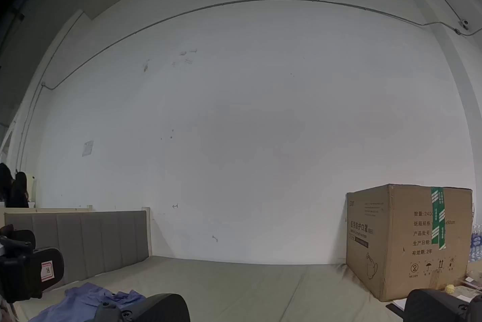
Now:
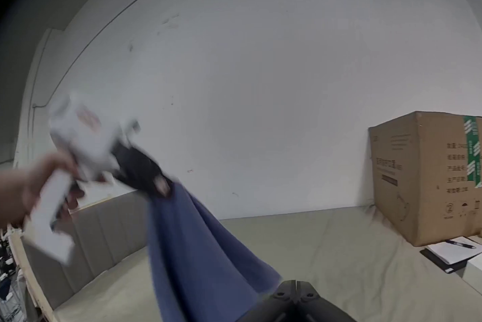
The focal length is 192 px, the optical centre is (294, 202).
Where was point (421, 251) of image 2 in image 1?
[387, 305]
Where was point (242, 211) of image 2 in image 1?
[219, 256]
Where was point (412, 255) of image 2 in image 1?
[378, 309]
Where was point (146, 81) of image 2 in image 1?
[152, 108]
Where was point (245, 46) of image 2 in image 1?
[248, 100]
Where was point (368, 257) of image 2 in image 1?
[337, 309]
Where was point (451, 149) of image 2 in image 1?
[418, 216]
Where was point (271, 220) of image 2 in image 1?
[246, 269]
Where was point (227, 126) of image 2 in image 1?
[218, 173]
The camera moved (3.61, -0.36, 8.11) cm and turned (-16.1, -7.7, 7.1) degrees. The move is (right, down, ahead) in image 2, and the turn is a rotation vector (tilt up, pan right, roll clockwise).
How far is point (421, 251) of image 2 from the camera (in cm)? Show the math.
In image 1: (387, 305)
Lens distortion: too large to triangulate
Estimated depth: about 59.8 cm
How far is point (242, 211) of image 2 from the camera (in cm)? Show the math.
In image 1: (219, 256)
Lens distortion: too large to triangulate
Estimated depth: about 133.3 cm
